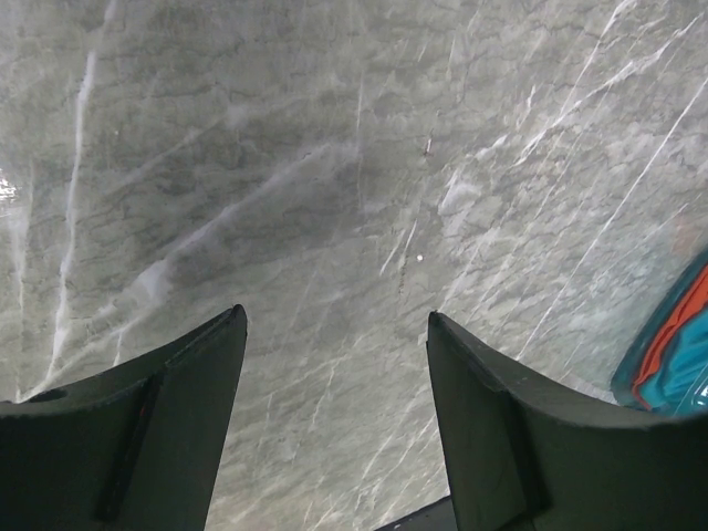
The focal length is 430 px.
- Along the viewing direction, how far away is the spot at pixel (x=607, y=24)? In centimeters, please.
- 19.8 cm
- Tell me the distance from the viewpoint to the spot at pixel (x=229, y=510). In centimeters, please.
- 24.5 cm
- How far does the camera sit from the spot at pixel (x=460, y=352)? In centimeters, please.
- 10.6 cm
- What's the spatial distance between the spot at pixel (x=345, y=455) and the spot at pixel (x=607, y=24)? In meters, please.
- 0.271 m
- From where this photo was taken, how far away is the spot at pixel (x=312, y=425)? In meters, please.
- 0.241 m
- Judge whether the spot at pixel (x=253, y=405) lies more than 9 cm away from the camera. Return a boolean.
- true
